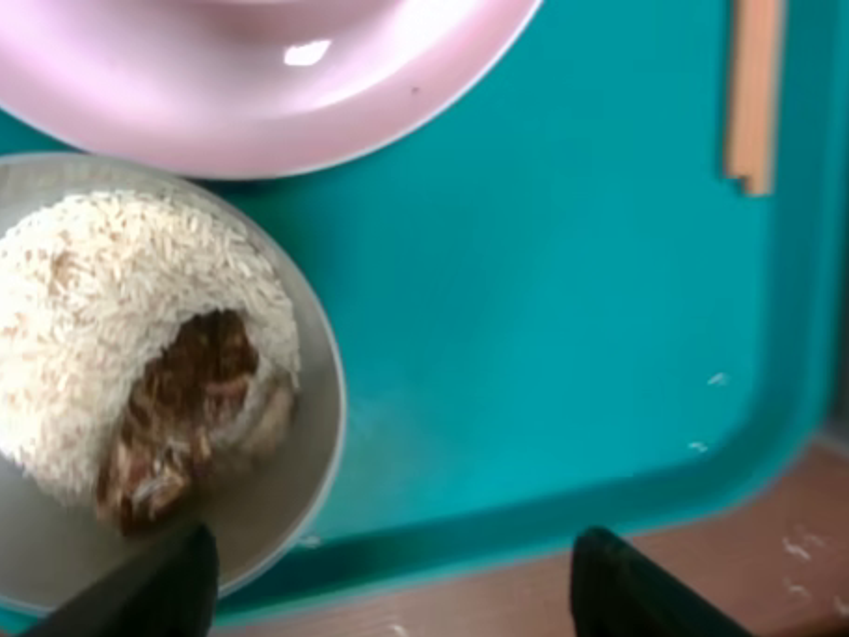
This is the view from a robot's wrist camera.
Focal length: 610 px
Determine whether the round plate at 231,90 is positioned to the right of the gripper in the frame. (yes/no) no
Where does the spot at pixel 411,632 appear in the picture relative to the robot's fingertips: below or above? below
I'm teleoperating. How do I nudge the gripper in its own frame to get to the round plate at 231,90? 4.5 cm left, 6.0 cm up and 11.0 cm forward
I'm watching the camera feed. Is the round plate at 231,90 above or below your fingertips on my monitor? above
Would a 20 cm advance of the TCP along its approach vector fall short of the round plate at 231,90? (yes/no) no
